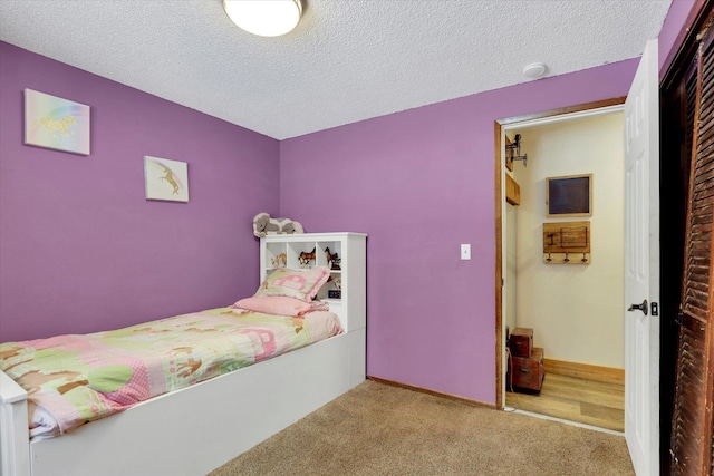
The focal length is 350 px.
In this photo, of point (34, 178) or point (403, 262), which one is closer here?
point (34, 178)

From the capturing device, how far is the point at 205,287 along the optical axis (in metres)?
2.90

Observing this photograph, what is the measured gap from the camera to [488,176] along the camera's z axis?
8.14ft

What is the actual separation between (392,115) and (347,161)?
1.81 ft

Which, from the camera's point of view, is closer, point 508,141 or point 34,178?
point 34,178

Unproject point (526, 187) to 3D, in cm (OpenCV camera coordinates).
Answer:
(164, -49, 341)

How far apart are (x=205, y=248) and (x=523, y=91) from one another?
2.66m

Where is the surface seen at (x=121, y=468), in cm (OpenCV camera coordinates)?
(-97, 95, 144)

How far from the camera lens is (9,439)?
117 cm

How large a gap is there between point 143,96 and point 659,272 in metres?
3.21

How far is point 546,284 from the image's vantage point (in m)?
3.32

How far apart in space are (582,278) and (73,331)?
391cm

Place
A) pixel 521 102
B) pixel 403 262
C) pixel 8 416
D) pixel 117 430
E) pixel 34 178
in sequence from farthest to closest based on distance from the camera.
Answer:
pixel 403 262 → pixel 521 102 → pixel 34 178 → pixel 117 430 → pixel 8 416

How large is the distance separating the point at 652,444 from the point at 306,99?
2752 millimetres

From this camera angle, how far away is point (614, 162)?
3.02 metres

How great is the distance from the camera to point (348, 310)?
2.78 meters

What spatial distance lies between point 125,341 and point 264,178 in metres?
1.94

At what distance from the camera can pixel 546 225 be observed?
3.28m

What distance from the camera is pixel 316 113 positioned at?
2.92m

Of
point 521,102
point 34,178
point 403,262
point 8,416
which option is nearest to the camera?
point 8,416

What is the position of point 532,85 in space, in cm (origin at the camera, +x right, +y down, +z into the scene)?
(117, -102, 234)

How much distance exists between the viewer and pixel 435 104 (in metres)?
2.71

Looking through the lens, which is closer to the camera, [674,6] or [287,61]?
[674,6]
